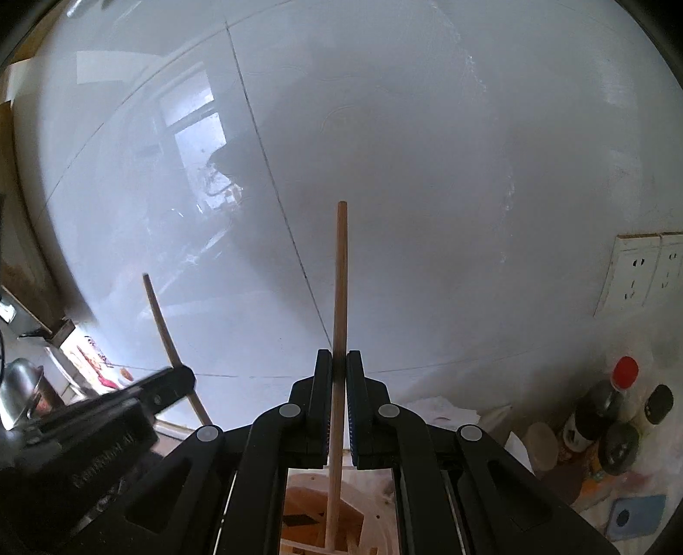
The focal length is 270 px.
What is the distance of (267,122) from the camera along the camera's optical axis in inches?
5.14

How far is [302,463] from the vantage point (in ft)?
0.205

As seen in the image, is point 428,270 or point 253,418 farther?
point 253,418

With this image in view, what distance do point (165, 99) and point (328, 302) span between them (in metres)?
0.192

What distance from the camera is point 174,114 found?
0.417 feet

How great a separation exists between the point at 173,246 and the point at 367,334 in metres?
0.170

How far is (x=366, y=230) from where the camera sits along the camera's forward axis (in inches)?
6.27

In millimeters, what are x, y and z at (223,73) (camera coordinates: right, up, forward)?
(-70, 124, 114)

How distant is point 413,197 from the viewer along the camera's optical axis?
0.474 feet

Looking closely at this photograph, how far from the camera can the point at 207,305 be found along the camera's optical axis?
210 mm

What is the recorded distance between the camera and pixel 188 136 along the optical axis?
0.446 ft

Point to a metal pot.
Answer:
(20,394)

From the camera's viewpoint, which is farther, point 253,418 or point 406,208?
point 253,418

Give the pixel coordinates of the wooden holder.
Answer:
[348,514]

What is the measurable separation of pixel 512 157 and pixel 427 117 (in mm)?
56

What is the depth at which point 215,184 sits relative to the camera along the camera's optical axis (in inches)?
6.04

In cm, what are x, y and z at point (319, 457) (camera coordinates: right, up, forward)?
(-0.6, -5.1, 6.3)

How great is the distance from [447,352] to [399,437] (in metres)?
0.156

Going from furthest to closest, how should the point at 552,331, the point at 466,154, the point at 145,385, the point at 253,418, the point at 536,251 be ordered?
the point at 253,418
the point at 552,331
the point at 536,251
the point at 466,154
the point at 145,385
